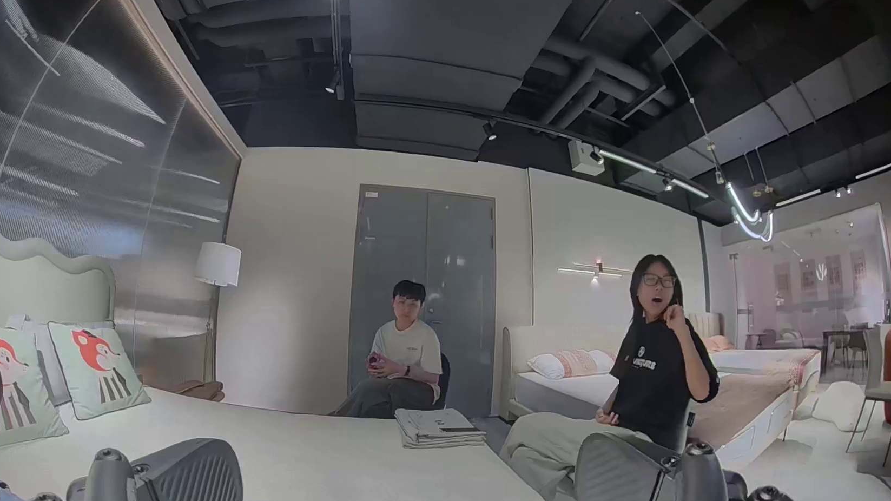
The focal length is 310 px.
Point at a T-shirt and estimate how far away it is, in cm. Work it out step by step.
Pixel: (414, 347)
Edges: (376, 332), (440, 350)
Size in the image = sqrt((440 - 376)**2 + (350 - 332)**2) = 66 px
Physical size ~ 42.7 cm
Distance from the camera = focal length * physical size / size in the image = 310 * 42.7 / 66 = 200.6 cm
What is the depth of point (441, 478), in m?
0.756
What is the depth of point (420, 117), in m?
2.539
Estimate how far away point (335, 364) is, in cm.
277.8
